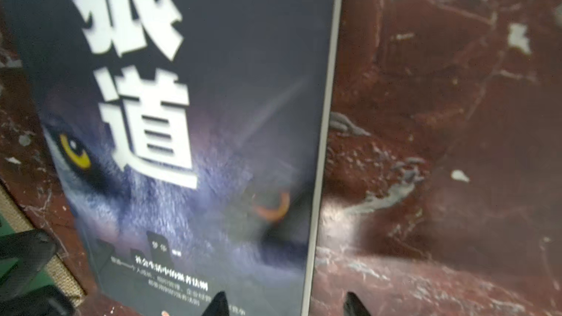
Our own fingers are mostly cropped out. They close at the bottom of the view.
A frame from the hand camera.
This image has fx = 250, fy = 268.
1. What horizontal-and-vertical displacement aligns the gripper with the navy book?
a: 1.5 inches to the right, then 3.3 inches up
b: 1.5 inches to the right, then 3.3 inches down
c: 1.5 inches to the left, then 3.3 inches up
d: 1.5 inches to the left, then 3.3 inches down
c
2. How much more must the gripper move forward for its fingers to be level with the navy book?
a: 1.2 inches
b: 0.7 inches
a
